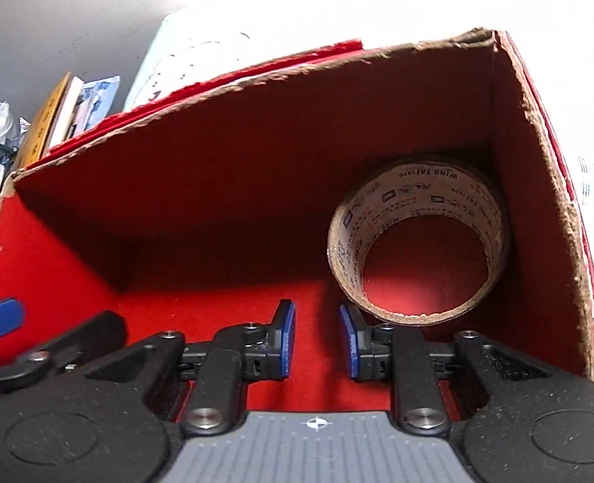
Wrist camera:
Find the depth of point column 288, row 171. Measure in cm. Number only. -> 18.9
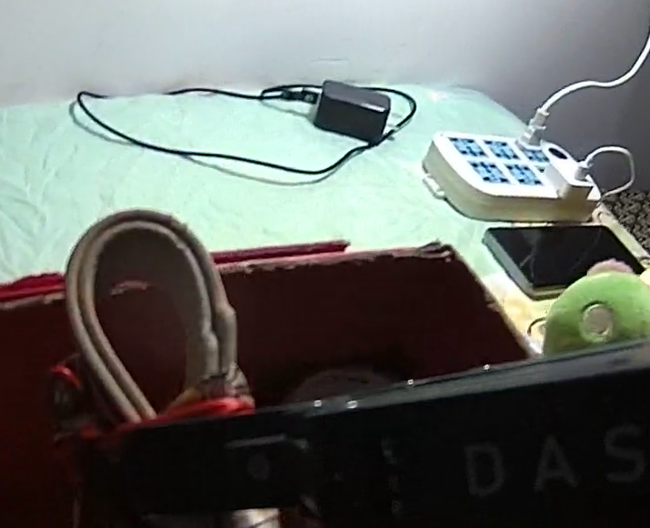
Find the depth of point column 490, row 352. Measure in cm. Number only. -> 28.5
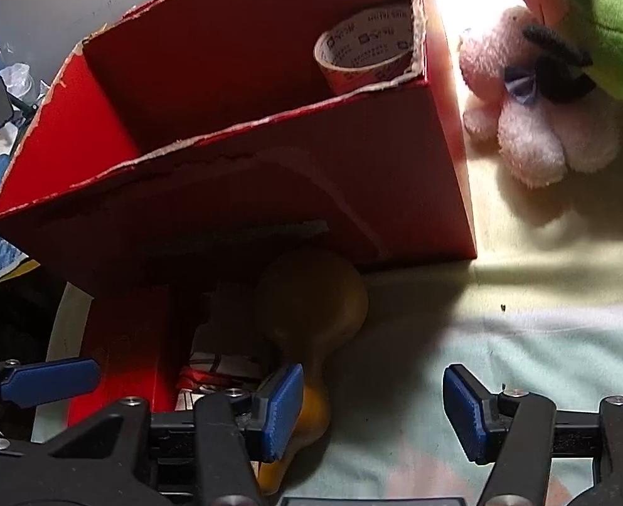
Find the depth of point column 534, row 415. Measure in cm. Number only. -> 8.2
